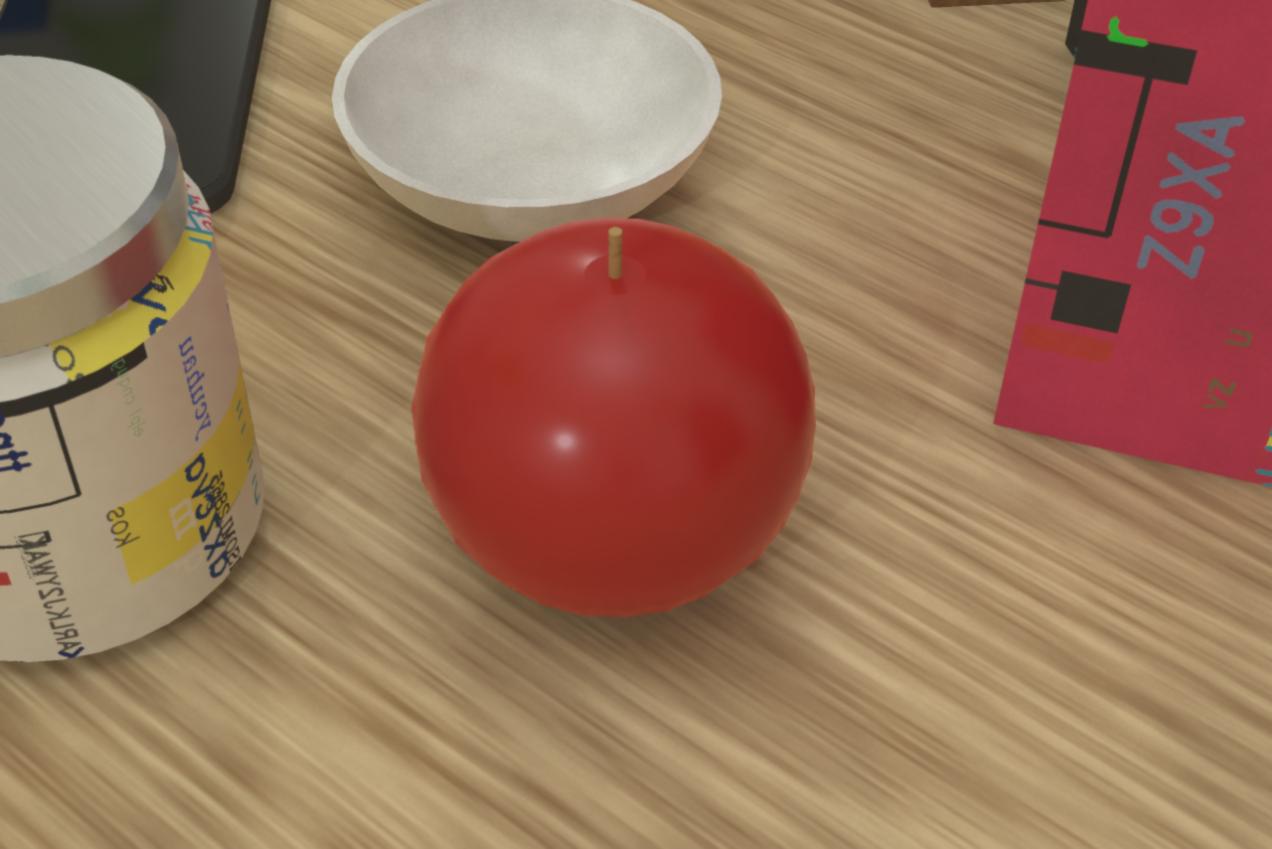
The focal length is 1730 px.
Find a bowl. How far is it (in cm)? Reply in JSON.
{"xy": [527, 110], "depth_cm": 47.9}
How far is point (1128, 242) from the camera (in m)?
0.354
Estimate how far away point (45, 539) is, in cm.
31.9
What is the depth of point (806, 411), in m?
0.333
